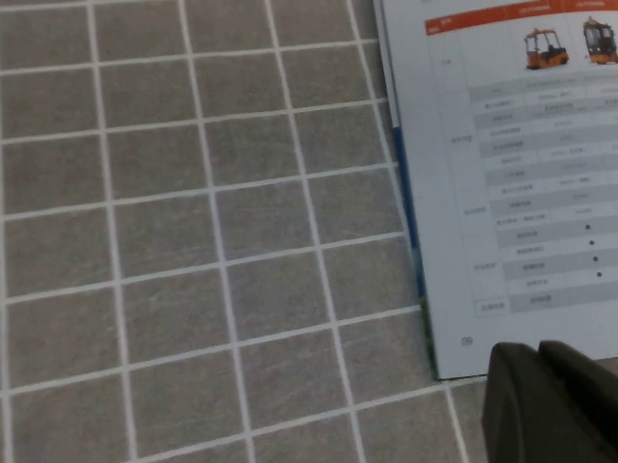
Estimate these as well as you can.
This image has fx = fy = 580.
Is pixel [315, 211] farther from the camera than pixel [272, 440], or is it the other way around?
It would be pixel [315, 211].

I need to know if pixel [66, 357] is closer than 17 in to the camera.
Yes

Say the depth of pixel [102, 284]. [inches] A rough figure will do.
About 11 in.

Let me know the depth of pixel [445, 417]. [inches] A rough figure will do.
That's 11 in.

Between pixel [445, 417] and pixel [102, 284], what's the distance in inches? A rough figure will do.
Just about 7 in.

Depth-wise, pixel [80, 209] or pixel [381, 28]: which comes first?
It looks like pixel [80, 209] is nearer.

